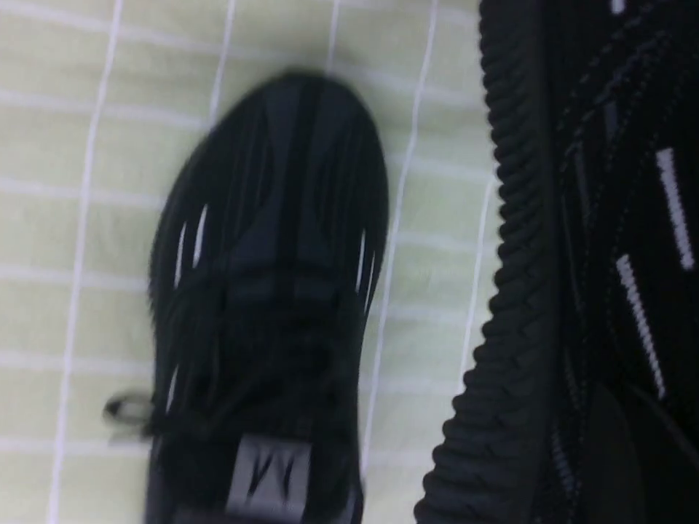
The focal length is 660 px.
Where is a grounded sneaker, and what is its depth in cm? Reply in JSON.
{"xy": [271, 291], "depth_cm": 25.6}
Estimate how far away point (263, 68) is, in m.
0.315
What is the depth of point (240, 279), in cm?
25.6
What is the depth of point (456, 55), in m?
0.341
